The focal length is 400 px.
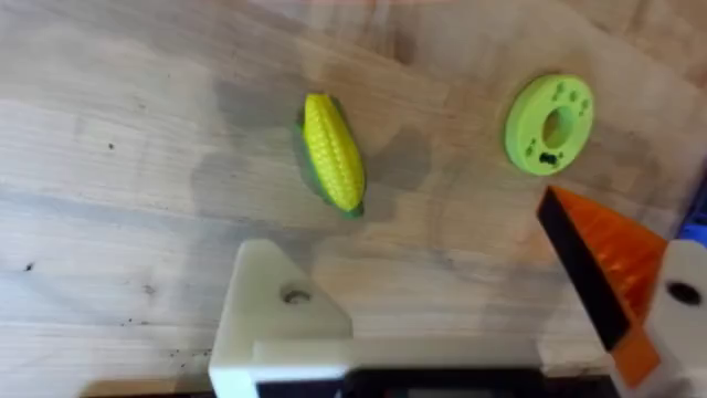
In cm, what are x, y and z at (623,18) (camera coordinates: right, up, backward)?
(24.9, 16.8, -36.7)

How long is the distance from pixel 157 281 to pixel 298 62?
180 millimetres

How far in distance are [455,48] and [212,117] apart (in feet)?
0.626

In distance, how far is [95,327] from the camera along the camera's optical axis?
0.896 ft

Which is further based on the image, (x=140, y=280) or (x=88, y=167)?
(x=140, y=280)

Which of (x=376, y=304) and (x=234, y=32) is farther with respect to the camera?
(x=376, y=304)

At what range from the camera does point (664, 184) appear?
1.523 ft

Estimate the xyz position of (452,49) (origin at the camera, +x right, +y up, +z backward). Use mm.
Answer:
(79, 120, -313)

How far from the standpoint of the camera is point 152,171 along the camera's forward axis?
10.23 inches

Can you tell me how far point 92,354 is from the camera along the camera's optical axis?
277 millimetres

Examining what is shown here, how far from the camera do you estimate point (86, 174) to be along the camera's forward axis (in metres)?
0.246

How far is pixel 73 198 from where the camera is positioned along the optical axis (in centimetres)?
24.7

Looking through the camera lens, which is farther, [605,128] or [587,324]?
[587,324]

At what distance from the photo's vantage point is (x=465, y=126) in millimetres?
339

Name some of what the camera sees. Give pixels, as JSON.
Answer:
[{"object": "bare white holder", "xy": [281, 315]}]

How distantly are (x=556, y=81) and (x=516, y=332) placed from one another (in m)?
0.263

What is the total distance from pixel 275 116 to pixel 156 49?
81 millimetres

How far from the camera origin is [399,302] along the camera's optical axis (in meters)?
0.367
